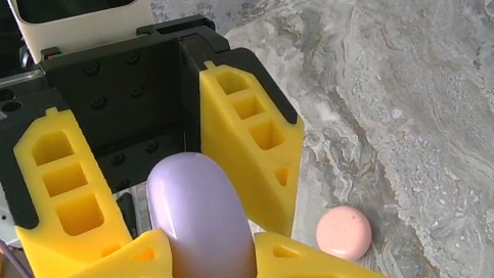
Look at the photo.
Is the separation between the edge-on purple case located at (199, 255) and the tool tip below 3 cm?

yep

